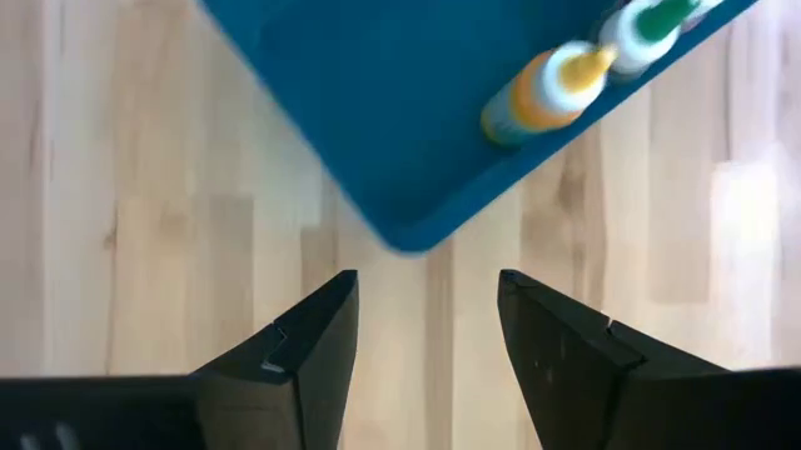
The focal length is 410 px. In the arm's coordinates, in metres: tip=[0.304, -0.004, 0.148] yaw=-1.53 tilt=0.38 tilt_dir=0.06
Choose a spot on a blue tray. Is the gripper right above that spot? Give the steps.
Blue tray: pixel (382, 70)
Going straight down, the gripper lands at: (416, 257)
Offset right in the image ~ -0.021 m
Offset up in the image ~ 0.122 m
Image right, in the arm's axes = (cos(yaw), sin(yaw)) = (cos(-1.53), sin(-1.53)) = (0.041, -0.999)
Image up, in the arm's axes = (-sin(yaw), cos(yaw)) = (0.999, 0.041)
Move = offset right * image right + offset up * image up = -0.021 * (0.041, -0.999) + 0.122 * (0.999, 0.041) = (0.121, 0.026) m
New position = tip + move = (0.304, -0.004) + (0.121, 0.026) = (0.425, 0.022) m
Distance to move = sqrt(0.121**2 + 0.026**2) = 0.124 m
Lined up (within 0.02 m)? 0.124 >= 0.02, so no
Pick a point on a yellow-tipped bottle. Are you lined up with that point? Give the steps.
Yellow-tipped bottle: pixel (552, 91)
Going straight down, the gripper lands at: (416, 257)
Offset right in the image ~ 0.055 m
Offset up in the image ~ 0.076 m
Image right, in the arm's axes = (cos(yaw), sin(yaw)) = (cos(-1.53), sin(-1.53)) = (0.041, -0.999)
Image up, in the arm's axes = (-sin(yaw), cos(yaw)) = (0.999, 0.041)
Move = offset right * image right + offset up * image up = 0.055 * (0.041, -0.999) + 0.076 * (0.999, 0.041) = (0.078, -0.052) m
New position = tip + move = (0.304, -0.004) + (0.078, -0.052) = (0.382, -0.056) m
Distance to move = sqrt(0.078**2 + (-0.052)**2) = 0.094 m
Lined up (within 0.02 m)? 0.094 >= 0.02, so no
